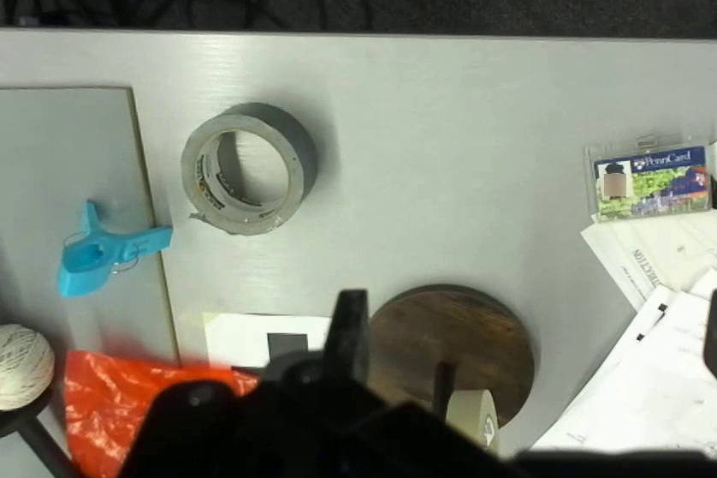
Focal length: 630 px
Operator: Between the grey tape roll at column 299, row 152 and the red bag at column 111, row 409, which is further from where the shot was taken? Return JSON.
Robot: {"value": "red bag"}
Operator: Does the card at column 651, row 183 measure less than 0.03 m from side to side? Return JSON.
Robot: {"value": false}
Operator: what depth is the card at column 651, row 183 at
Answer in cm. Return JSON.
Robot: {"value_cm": 51.9}
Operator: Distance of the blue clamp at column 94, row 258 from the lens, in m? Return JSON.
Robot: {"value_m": 0.529}
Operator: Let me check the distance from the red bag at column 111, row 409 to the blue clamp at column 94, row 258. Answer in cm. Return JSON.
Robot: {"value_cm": 19.4}
